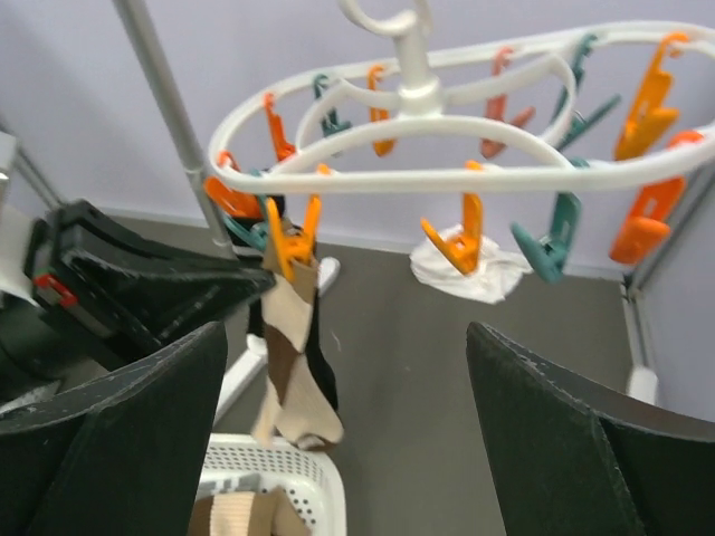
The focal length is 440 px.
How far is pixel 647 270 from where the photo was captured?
0.704m

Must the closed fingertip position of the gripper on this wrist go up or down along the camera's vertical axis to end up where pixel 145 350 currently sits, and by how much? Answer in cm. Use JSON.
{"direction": "down", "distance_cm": 2.4}

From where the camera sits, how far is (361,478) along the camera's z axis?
55.5 centimetres

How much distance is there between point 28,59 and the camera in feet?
2.331

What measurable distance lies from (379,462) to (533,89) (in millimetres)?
521

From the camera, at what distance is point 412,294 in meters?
0.736

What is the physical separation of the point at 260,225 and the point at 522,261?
568mm

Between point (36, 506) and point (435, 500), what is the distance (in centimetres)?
55.2

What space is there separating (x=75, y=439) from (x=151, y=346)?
7.59 inches

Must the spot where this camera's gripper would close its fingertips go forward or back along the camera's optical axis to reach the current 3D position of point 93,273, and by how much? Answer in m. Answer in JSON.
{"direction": "forward", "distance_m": 0.066}

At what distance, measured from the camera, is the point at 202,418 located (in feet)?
0.407

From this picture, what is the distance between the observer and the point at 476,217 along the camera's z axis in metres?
0.224

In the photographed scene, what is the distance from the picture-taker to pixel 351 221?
822 mm

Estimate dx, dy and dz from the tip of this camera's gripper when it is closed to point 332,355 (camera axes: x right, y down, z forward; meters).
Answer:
(-0.034, 0.109, 0.524)

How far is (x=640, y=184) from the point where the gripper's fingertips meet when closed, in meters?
0.129

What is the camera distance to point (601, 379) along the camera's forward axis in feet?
2.022

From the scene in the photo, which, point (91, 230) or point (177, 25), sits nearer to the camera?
point (91, 230)

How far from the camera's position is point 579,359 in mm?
639

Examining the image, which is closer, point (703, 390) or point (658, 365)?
point (703, 390)

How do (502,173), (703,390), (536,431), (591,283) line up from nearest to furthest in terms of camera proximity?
(536,431) < (502,173) < (703,390) < (591,283)

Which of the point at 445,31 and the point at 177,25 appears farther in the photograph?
the point at 177,25

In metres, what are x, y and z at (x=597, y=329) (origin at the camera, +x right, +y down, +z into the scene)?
(0.369, 0.090, 0.668)

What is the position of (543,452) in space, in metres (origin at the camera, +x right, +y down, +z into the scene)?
(0.038, 0.037, 0.089)

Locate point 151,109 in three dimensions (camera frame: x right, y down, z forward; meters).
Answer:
(-0.346, -0.272, 0.730)

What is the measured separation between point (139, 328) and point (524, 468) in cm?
21.2

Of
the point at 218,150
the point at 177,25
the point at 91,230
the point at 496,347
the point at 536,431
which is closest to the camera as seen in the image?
the point at 536,431

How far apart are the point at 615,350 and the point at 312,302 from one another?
0.556m
